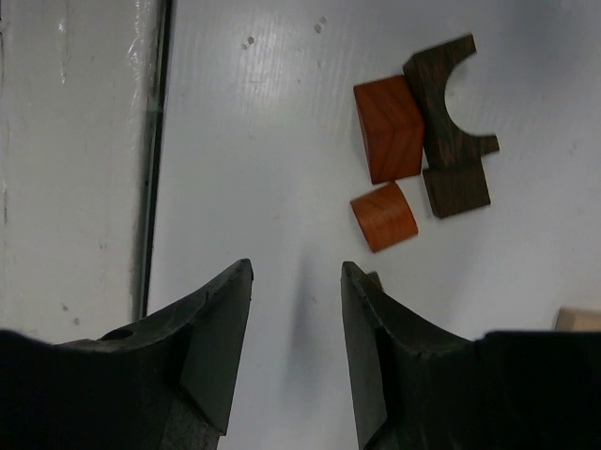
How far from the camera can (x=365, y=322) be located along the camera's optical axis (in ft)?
0.283

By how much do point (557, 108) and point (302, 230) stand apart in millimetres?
162

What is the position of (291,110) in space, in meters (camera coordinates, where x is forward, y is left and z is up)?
(0.216, 0.010, 0.066)

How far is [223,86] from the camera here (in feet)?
0.709

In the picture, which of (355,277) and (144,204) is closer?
(355,277)

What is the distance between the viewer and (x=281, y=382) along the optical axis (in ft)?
0.832

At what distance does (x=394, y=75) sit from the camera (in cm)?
20.7

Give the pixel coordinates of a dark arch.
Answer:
(446, 103)

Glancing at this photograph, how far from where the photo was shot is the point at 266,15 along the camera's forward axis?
207 millimetres

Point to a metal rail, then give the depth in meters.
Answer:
(156, 141), 0.226 meters

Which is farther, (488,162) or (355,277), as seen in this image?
(488,162)

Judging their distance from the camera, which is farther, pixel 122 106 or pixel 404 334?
pixel 122 106

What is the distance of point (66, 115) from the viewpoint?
22.1 centimetres

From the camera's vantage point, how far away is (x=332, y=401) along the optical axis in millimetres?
254

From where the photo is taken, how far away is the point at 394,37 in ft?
0.671

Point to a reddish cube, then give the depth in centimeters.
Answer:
(388, 127), 18.9 centimeters

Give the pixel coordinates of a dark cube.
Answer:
(456,189)

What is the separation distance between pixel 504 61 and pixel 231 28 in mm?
155

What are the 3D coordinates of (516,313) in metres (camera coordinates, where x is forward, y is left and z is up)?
(0.232, -0.133, -0.058)

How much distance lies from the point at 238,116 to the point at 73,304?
169 mm

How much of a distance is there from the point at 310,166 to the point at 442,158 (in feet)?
0.248
